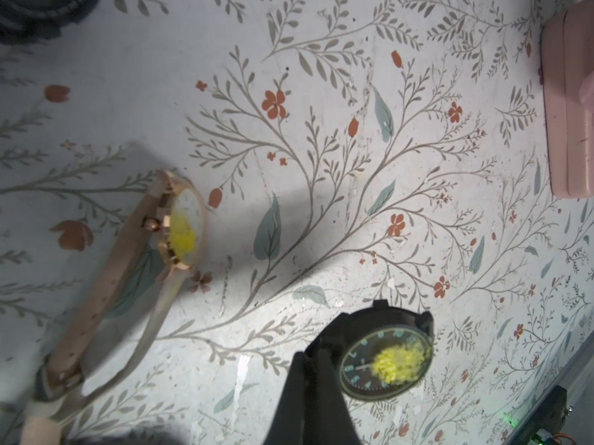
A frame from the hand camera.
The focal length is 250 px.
Is it the point at column 409, row 222 or the point at column 95, row 376 that's farther from the camera?
Answer: The point at column 409, row 222, it's more distant.
Work out how far the point at column 41, row 254 is from the camera's viewpoint. Measure in mm.
Answer: About 95 mm from the camera.
please estimate depth for the point at column 148, row 145
Measure in mm.
Answer: 104 mm, roughly.
